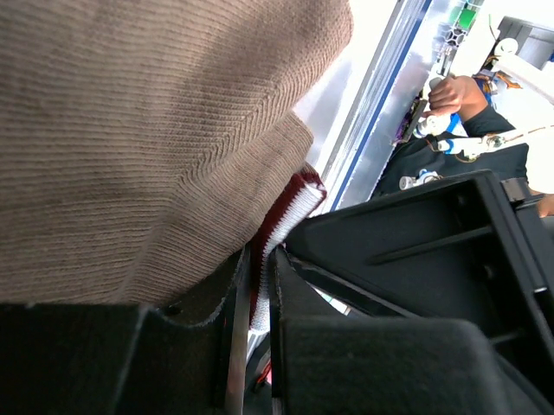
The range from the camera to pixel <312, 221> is fourteen centimetres.
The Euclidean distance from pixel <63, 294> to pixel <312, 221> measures nine centimetres.
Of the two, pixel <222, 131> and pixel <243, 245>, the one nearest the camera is pixel <222, 131>.
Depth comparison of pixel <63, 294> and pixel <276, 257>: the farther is pixel <276, 257>.
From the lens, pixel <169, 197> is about eight centimetres away.
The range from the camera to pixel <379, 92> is twenty-seven centimetres.
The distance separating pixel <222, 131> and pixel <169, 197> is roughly two centimetres.
